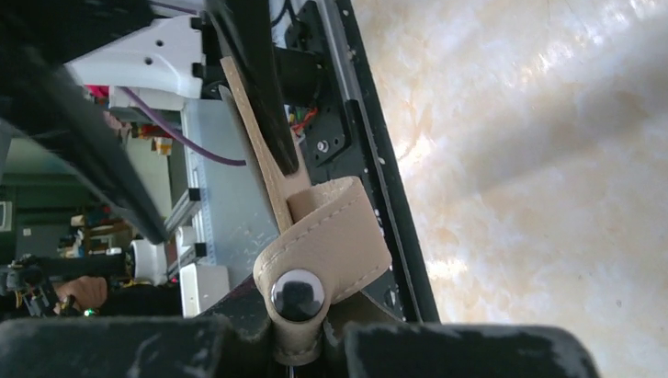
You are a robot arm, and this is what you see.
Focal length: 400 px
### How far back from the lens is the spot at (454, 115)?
It's roughly 32.3 cm from the lens.

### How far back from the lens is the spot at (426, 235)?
It's roughly 34.7 cm from the lens.

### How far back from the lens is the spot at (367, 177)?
It's roughly 40.7 cm from the lens.

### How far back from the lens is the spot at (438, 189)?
It's roughly 33.7 cm from the lens.

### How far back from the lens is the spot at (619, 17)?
It's roughly 23.1 cm from the lens.

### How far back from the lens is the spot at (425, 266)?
It's roughly 34.8 cm from the lens.

